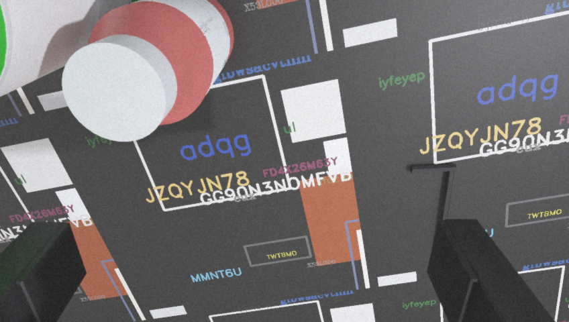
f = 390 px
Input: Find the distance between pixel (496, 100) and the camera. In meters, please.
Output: 0.217 meters.
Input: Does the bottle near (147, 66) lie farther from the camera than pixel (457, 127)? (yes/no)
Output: No.
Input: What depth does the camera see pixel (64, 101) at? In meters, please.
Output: 0.221 meters.
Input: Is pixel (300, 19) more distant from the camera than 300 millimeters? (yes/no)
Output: No.
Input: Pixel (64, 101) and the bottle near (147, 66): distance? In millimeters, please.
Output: 140 millimeters.
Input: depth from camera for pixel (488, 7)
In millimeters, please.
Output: 195 millimeters.
